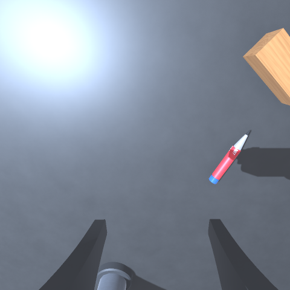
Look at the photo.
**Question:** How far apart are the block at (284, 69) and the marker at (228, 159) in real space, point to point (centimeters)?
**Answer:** 16.1 cm

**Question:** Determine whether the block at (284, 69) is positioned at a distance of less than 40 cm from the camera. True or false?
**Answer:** true

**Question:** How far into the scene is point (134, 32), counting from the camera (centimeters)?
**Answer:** 29.4 cm

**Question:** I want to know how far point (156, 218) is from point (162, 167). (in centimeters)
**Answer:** 12.7 cm

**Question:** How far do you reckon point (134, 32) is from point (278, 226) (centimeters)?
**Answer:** 47.4 cm

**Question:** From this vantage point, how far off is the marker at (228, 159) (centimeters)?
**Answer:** 34.1 cm

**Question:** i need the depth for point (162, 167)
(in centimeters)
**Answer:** 37.4 cm

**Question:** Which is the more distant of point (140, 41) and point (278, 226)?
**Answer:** point (278, 226)

